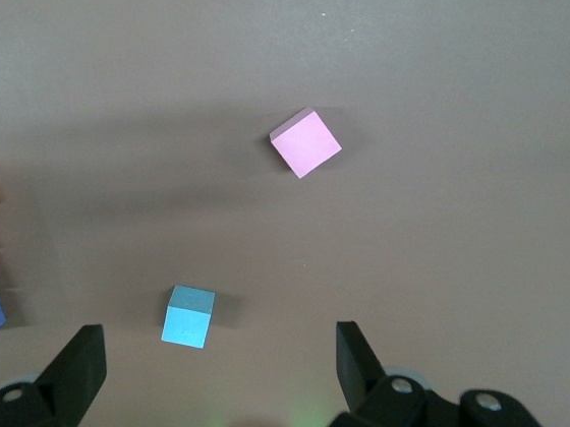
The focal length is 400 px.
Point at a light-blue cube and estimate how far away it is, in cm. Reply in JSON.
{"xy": [189, 309], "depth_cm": 54.8}
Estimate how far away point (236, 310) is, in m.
0.608
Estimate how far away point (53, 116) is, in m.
0.531
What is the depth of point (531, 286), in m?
0.585
